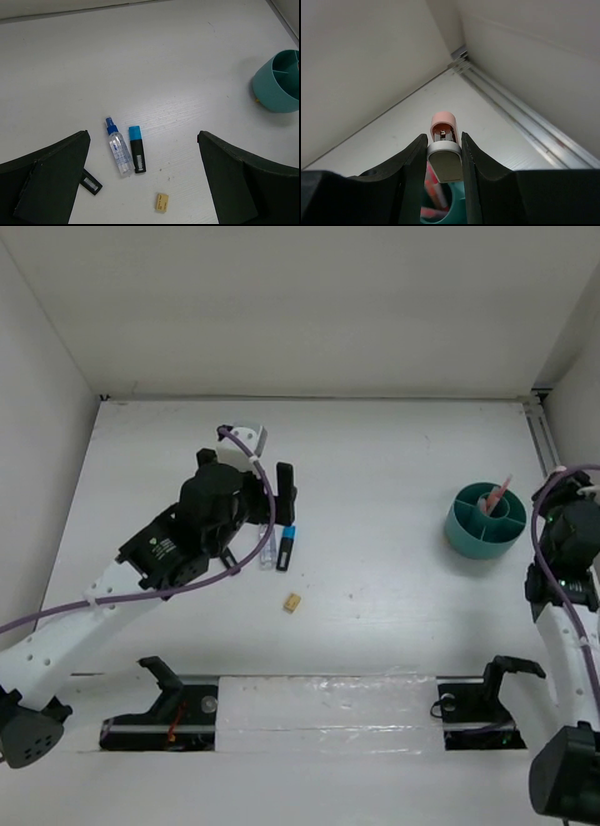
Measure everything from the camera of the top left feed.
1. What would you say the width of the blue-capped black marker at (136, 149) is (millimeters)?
Just about 26 mm.
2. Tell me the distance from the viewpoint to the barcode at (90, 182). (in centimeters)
Roughly 37.2 cm.
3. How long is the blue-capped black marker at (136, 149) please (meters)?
Around 0.104 m long.
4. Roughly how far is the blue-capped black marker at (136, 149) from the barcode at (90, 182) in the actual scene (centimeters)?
~11.5 cm
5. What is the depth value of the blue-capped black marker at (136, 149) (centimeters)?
It's 40.6 cm away.
